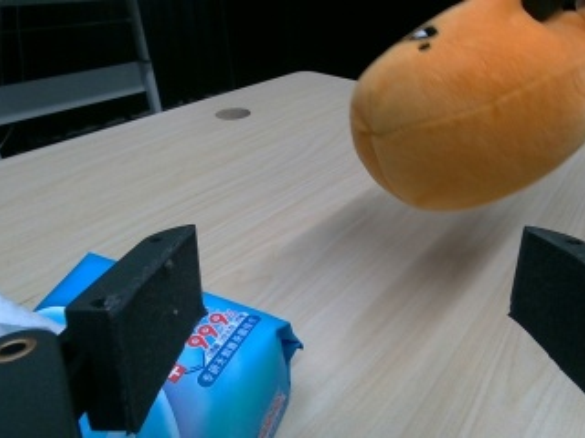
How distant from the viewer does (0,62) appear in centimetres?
179.7

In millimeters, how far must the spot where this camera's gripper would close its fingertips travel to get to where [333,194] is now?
268

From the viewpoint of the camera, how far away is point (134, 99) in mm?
2292

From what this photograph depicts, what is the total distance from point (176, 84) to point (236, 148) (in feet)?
7.113

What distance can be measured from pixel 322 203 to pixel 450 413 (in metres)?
0.210

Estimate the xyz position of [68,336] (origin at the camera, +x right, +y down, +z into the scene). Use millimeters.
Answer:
(-36, 19, 66)

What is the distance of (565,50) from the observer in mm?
175

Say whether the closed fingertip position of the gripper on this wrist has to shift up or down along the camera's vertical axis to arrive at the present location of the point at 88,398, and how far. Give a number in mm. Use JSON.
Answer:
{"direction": "down", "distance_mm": 27}

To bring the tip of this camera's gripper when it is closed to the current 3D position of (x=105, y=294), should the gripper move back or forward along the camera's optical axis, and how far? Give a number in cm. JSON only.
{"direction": "back", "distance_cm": 4.2}

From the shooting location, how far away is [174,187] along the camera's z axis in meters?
0.399

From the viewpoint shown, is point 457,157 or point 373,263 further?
point 373,263

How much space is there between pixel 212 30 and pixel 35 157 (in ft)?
7.399

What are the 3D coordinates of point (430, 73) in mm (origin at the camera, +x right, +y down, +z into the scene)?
(64, -67, 180)

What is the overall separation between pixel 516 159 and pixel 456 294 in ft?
0.371

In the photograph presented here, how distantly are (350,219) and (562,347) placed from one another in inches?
10.44

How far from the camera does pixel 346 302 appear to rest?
264mm

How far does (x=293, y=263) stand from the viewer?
0.981 ft

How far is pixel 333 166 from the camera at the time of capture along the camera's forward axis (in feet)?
1.387

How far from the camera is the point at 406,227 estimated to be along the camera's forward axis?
33.1 cm

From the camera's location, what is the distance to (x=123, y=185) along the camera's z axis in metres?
0.405

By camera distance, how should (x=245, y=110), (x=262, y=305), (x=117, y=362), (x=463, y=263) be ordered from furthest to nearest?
(x=245, y=110) → (x=463, y=263) → (x=262, y=305) → (x=117, y=362)

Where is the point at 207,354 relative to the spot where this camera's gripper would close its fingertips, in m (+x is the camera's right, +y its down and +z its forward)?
(-0.050, 0.050, 0.042)

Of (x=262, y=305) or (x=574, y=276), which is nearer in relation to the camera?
(x=574, y=276)

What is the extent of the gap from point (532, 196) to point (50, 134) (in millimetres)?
2319

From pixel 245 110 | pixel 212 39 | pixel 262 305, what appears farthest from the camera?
pixel 212 39

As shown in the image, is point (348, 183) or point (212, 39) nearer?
point (348, 183)

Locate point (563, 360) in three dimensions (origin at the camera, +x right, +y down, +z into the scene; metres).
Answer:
(0.056, 0.029, 0.078)
